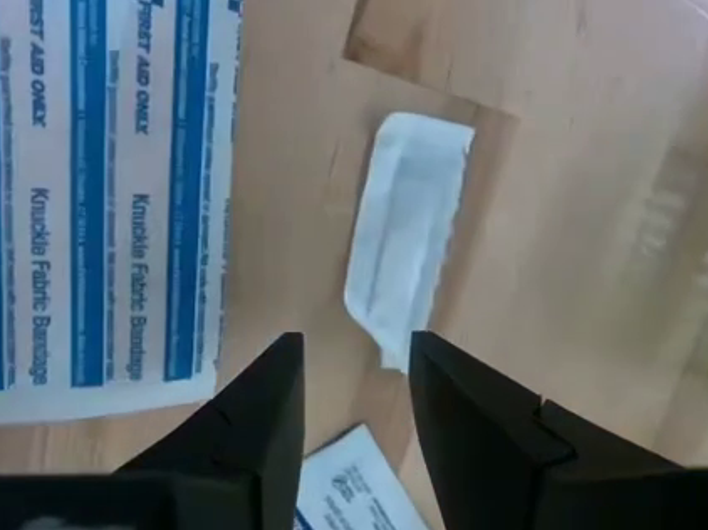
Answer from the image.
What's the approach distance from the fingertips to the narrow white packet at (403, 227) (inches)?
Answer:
0.8
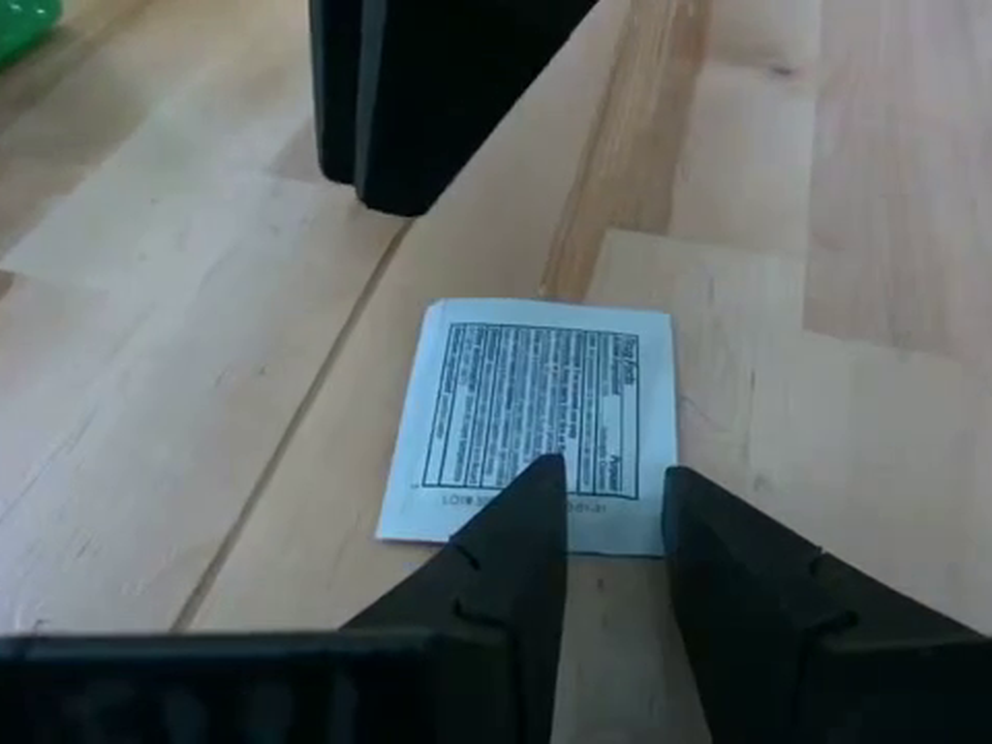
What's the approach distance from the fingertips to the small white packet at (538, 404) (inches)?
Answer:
0.7
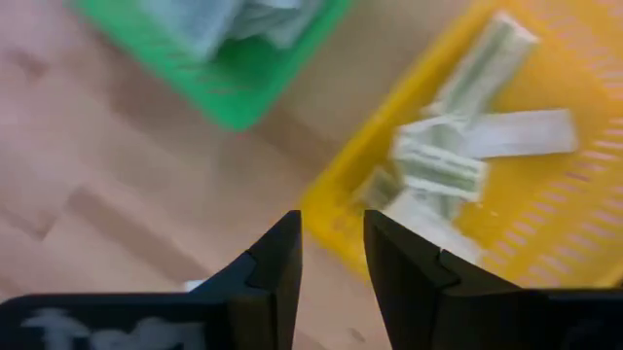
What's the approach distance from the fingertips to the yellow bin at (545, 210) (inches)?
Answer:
1.9
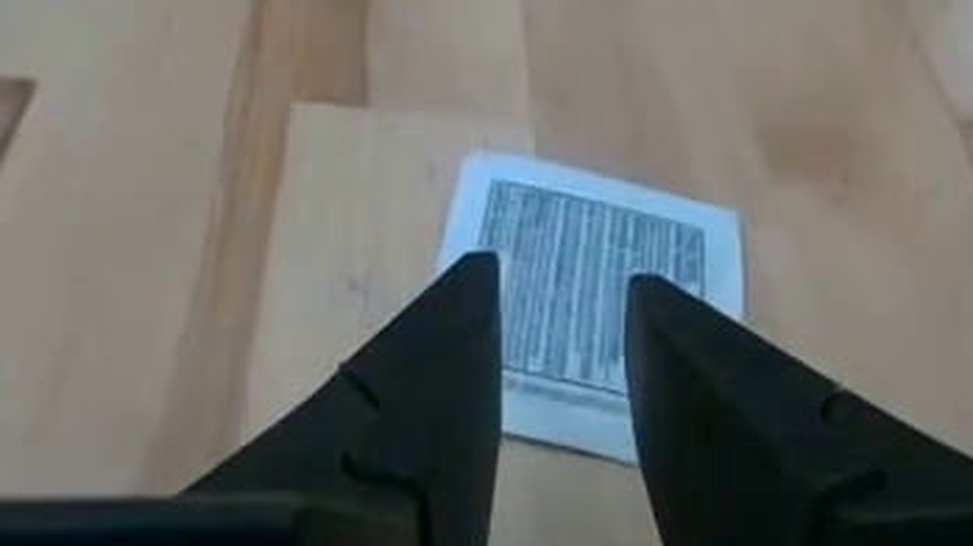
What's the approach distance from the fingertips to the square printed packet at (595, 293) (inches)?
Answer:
1.2
